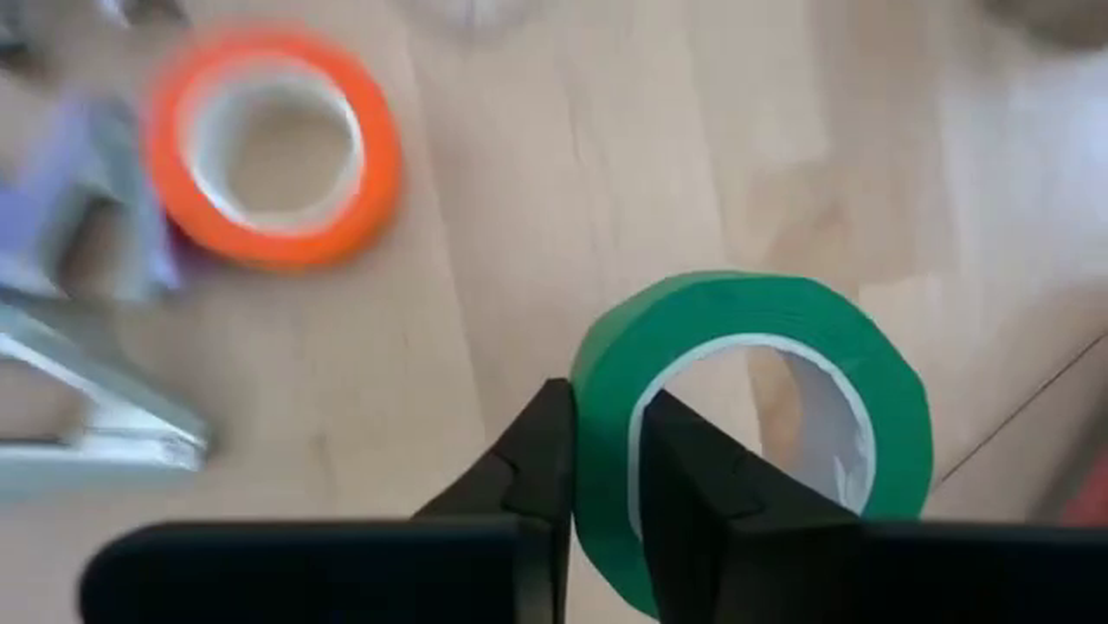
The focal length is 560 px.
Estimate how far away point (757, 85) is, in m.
0.202
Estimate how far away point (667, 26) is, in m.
0.190
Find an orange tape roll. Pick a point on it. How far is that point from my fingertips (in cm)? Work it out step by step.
Where the fingertips would meet: pixel (606, 409), depth ≈ 10.9 cm
Orange tape roll: pixel (248, 68), depth ≈ 14.3 cm
Forward = object depth − fingertip depth = 14.3 − 10.9 = 3.4 cm
Right of the fingertips ≈ -8.8 cm
Down from the fingertips ≈ -8.1 cm
Distance = √(forward² + right² + down²) = √(3.4² + (-8.8)² + (-8.1)²) = 12.4 cm
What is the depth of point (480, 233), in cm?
17.8
